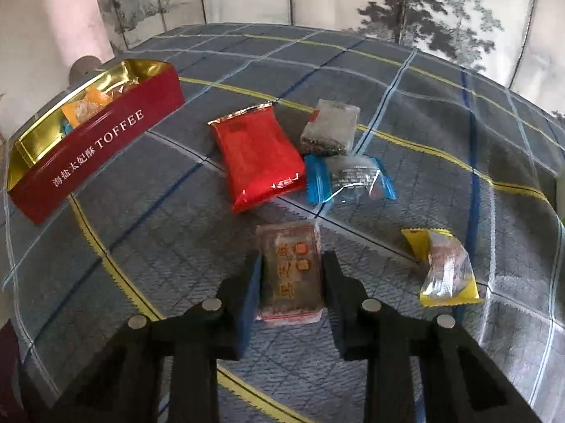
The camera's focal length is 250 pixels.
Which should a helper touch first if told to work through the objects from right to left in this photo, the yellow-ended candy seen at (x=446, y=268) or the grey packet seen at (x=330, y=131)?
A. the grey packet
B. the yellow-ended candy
B. the yellow-ended candy
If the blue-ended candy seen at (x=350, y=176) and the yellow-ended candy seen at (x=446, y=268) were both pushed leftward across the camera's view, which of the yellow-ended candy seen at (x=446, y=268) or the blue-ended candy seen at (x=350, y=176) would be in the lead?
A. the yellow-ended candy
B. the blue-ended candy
B. the blue-ended candy
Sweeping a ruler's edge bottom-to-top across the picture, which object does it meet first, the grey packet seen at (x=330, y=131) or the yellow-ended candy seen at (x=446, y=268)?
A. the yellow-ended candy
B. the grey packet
A. the yellow-ended candy
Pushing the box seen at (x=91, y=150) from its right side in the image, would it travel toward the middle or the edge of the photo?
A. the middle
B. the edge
B. the edge
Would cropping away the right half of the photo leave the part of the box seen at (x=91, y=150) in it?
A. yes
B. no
A. yes
